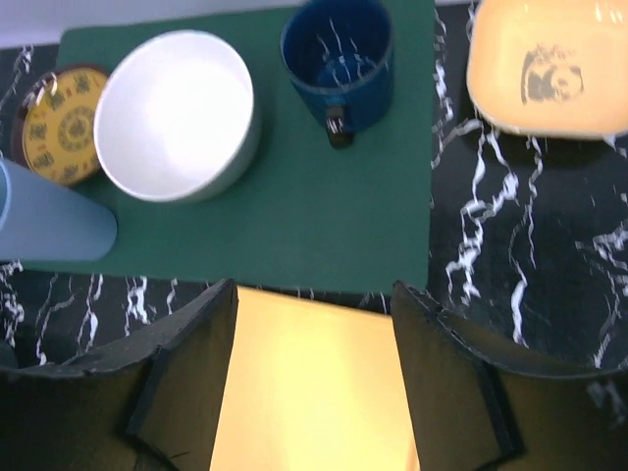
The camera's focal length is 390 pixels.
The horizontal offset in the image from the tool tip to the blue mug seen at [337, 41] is 0.02 m right.
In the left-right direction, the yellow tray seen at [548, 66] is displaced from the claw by 0.20 m right.
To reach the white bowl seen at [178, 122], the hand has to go left.
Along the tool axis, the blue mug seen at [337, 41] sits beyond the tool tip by 0.27 m.
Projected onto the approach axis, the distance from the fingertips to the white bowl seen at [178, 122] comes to 0.25 m.
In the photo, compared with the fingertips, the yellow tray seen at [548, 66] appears higher.
